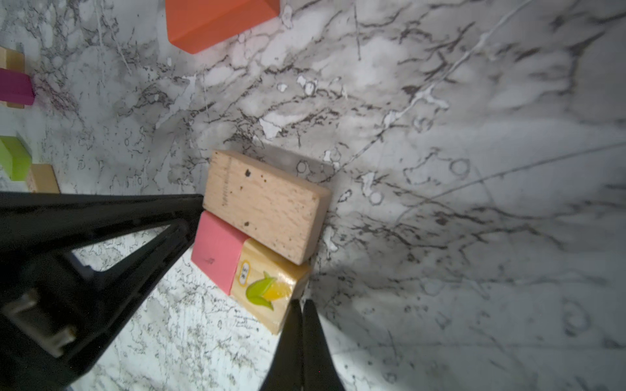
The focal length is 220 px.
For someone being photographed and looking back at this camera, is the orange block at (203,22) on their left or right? Right.
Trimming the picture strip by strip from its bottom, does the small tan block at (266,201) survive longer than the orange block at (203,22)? No.
